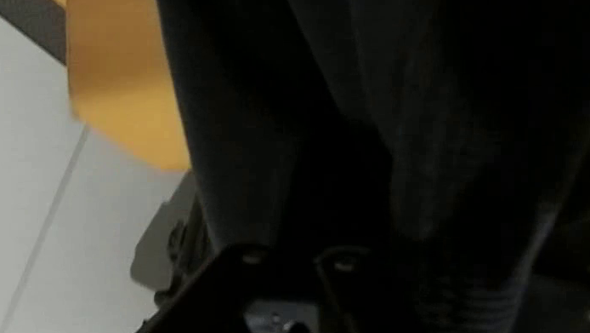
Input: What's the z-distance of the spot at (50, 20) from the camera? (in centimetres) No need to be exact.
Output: 190 cm.
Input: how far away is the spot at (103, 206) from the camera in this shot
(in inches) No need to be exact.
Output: The spot at (103, 206) sits about 80 in away.
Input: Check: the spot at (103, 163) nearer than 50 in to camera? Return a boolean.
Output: False
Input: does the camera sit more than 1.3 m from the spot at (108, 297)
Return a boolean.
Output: True
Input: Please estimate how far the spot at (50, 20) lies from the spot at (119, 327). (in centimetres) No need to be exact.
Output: Straight line: 95 cm.
